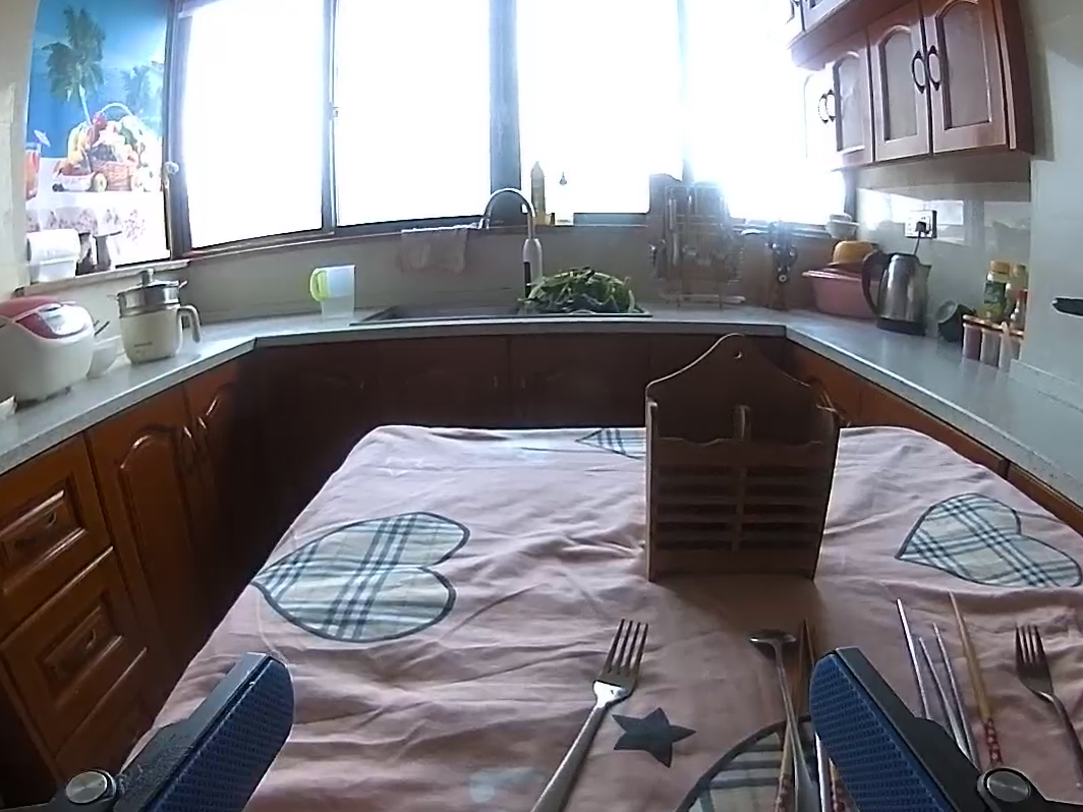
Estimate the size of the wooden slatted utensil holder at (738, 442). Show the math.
Actual size ≈ 18.8 cm
Edge pixels: (743, 338), (743, 573)
Size in pixels = 573 − 338 = 235 px
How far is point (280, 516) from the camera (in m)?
1.715
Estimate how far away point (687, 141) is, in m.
2.009
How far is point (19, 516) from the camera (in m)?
0.726
